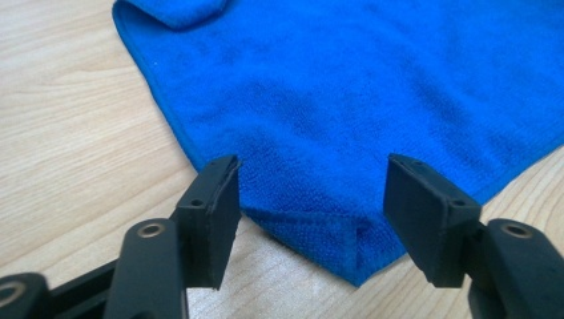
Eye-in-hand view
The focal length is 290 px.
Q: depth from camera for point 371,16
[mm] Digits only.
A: 214
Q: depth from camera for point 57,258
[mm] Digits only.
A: 119
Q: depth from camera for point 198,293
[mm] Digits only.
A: 113
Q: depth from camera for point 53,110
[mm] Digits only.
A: 162
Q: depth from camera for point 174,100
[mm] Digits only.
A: 166
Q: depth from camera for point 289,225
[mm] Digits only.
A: 110
